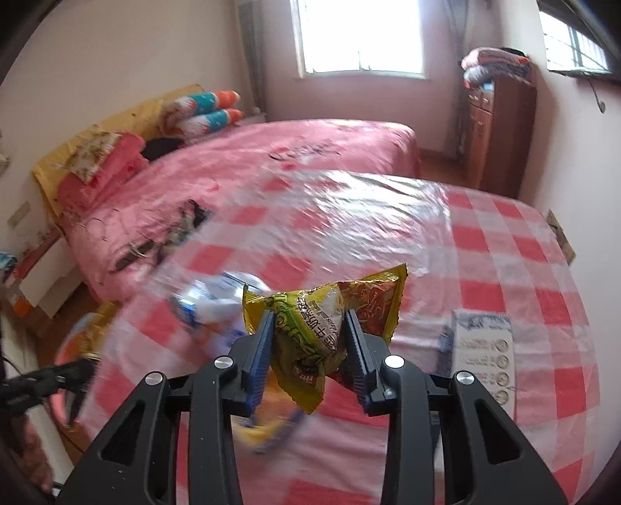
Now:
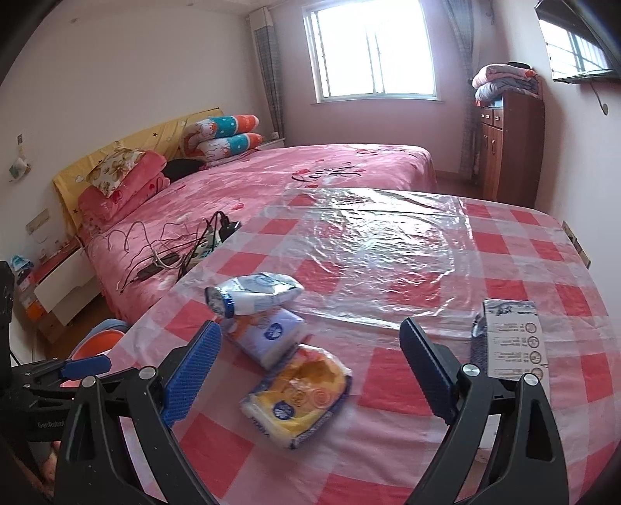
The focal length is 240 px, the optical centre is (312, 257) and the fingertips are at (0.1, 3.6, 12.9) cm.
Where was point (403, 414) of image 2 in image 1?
[361, 424]
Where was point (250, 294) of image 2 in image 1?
[210, 301]
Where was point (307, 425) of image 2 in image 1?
[269, 434]
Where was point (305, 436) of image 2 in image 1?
[269, 443]
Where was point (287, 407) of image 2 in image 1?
[251, 415]
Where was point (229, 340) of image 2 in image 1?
[198, 346]
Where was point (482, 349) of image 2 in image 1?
[447, 367]
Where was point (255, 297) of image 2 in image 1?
[215, 304]
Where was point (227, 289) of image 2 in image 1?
[189, 295]
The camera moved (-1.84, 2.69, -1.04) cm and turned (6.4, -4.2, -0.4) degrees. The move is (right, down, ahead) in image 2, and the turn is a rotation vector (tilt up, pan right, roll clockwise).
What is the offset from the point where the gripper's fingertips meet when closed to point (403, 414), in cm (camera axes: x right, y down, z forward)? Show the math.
Match in image 1: (361, 424)
Lens distortion: too large to triangulate
Estimated depth ≈ 13.4 cm
Right of the camera ≈ 6.4 cm
Down from the camera ≈ 11.1 cm
From the fingertips = (right, down, depth) - fingertips = (6.4, 11.1, 13.4) - (0.1, 3.6, 12.9) = (6.3, 7.5, 0.5) cm
Between the fingers? no
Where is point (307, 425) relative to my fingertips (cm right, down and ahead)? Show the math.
Match in image 1: (269, 434)
Lens distortion: too large to triangulate
Estimated depth ≈ 12.9 cm
Right of the camera ≈ -0.3 cm
Down from the camera ≈ 11.1 cm
From the fingertips = (right, down, depth) - fingertips = (-0.3, 11.1, 12.9) - (0.1, 3.6, 12.9) = (-0.4, 7.5, 0.0) cm
Between the fingers? no
